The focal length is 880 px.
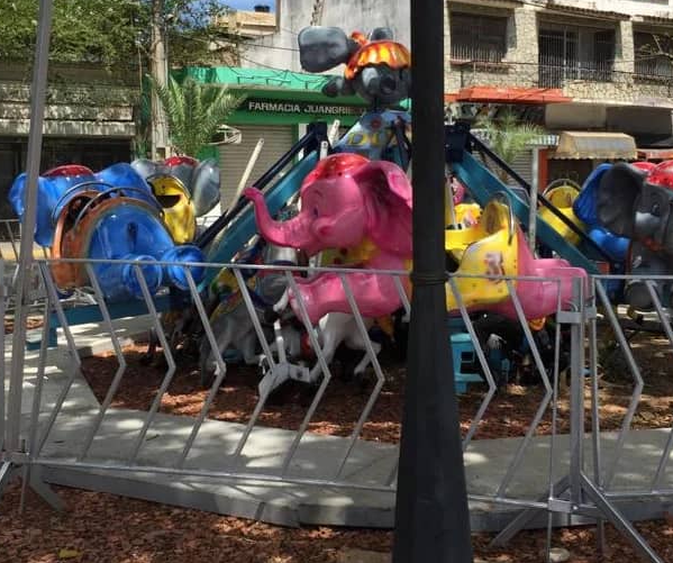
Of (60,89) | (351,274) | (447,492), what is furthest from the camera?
(60,89)

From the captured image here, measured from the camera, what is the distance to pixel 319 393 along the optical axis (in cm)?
420

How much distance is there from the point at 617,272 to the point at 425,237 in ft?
16.2

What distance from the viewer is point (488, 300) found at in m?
5.68

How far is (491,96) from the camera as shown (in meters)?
26.6

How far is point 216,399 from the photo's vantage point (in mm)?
6281

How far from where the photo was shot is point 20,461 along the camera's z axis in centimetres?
408

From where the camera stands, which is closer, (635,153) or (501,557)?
(501,557)

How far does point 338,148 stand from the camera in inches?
278

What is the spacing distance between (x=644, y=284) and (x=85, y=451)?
4083 millimetres

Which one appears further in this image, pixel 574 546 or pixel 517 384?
pixel 517 384

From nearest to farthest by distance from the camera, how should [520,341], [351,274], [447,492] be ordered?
[447,492] → [351,274] → [520,341]

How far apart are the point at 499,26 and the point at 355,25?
4.61 m

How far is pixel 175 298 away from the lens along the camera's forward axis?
6761 mm

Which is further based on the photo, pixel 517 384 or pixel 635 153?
pixel 635 153

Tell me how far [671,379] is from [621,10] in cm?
2570

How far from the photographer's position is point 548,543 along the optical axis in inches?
142

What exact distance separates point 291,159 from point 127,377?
231 centimetres

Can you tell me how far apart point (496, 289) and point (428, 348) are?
259 cm

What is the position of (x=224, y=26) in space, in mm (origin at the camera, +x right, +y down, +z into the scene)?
(-2894, -6568, 22430)

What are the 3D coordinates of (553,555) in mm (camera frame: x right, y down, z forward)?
(920, 1161, 3796)

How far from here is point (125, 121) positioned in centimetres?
2107

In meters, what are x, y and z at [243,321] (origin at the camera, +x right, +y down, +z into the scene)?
(-0.68, 0.29, 6.46)
